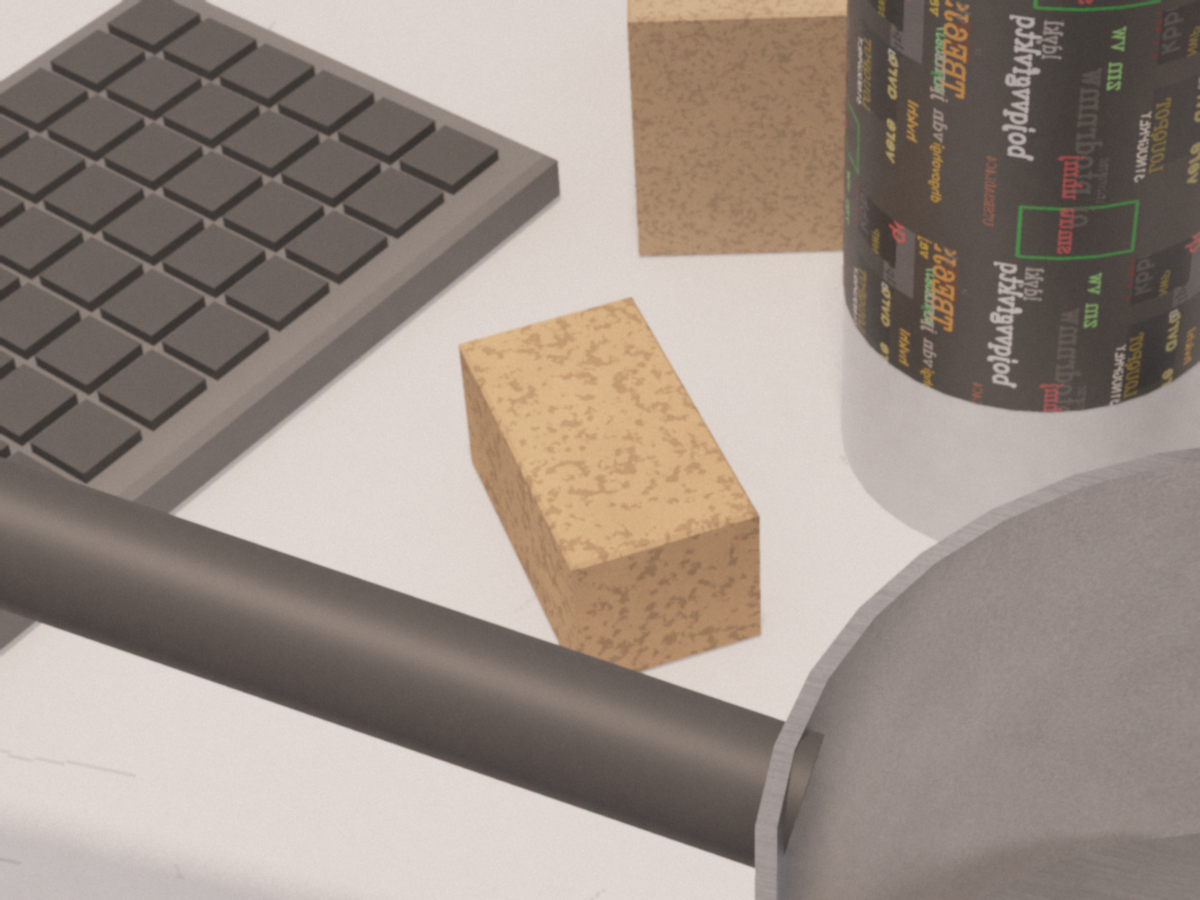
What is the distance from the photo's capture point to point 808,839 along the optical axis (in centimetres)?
40.9

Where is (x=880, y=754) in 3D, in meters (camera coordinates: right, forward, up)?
(0.044, 0.429, -0.048)

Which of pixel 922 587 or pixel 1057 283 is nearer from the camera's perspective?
pixel 922 587

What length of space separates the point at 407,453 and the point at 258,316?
0.148 ft

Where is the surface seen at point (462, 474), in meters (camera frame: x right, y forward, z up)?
(-0.029, 0.570, -0.005)

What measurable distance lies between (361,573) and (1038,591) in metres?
0.17

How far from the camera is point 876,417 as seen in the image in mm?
543

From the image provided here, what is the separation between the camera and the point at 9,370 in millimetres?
579

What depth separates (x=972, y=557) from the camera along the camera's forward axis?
1.377 feet

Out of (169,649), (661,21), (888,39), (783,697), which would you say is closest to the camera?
(169,649)

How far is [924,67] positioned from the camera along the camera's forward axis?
18.71 inches

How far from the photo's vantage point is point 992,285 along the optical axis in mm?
498

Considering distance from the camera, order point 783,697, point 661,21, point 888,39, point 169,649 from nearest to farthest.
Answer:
point 169,649, point 888,39, point 783,697, point 661,21

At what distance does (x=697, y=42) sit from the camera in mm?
577

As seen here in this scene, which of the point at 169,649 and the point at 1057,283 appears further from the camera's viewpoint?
the point at 1057,283

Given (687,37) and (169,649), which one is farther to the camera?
(687,37)

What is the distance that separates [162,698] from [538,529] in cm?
8.0

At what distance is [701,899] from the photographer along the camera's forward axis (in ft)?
1.60

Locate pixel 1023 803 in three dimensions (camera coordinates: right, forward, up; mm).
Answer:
(73, 469, -61)

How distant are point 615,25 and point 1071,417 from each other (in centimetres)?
21.2

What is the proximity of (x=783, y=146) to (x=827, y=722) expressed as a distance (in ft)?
0.72

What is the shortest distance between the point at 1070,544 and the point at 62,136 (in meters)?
0.30

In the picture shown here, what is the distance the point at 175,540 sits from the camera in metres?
0.40
